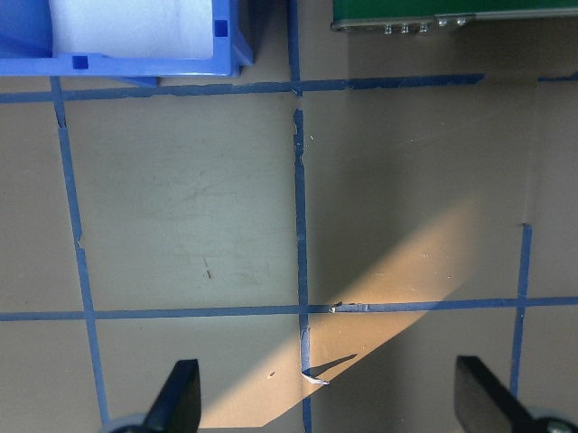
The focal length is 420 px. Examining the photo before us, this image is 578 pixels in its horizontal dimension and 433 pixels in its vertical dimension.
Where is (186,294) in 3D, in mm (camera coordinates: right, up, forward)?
(-117, -85, 467)

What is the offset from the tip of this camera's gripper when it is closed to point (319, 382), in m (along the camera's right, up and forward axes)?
(0.020, -0.134, 0.329)

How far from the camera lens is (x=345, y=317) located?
0.471 meters

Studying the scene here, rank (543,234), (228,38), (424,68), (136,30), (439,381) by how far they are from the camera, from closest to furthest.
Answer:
(228,38), (136,30), (424,68), (543,234), (439,381)

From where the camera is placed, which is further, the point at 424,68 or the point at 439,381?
the point at 439,381

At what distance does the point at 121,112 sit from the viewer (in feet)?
1.388

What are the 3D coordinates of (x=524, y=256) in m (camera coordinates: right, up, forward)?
(0.252, -0.042, 0.453)

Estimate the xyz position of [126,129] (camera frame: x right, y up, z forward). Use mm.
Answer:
(-168, 91, 427)

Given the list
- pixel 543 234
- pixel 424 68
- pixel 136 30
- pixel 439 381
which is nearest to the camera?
pixel 136 30

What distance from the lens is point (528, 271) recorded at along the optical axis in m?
0.456

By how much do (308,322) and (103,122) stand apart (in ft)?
1.000

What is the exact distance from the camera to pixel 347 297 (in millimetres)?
465

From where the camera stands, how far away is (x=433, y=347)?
0.478 metres

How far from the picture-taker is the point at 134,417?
504mm

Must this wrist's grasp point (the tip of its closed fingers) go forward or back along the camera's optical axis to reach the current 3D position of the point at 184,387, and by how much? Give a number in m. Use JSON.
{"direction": "back", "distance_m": 0.033}

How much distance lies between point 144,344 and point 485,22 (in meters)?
0.493

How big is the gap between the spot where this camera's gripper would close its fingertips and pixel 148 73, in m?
0.222

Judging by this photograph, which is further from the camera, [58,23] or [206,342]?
[206,342]

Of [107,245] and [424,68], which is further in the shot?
[107,245]

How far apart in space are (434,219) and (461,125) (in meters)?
0.099

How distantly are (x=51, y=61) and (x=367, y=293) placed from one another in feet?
1.179

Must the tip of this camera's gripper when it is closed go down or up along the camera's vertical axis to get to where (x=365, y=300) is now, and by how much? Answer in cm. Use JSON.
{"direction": "down", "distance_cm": 3.5}

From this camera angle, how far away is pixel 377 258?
1.492 feet

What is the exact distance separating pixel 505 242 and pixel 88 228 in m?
0.449

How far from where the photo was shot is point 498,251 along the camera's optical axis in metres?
0.451

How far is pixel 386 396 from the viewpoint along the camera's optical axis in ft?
1.616

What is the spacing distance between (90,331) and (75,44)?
30.7cm
